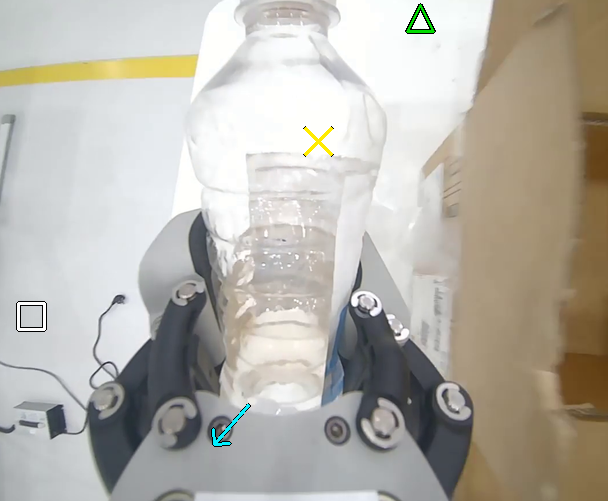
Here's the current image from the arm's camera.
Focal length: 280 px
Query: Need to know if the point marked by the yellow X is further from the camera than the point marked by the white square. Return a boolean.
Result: false
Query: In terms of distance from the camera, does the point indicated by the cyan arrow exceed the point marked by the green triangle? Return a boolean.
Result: false
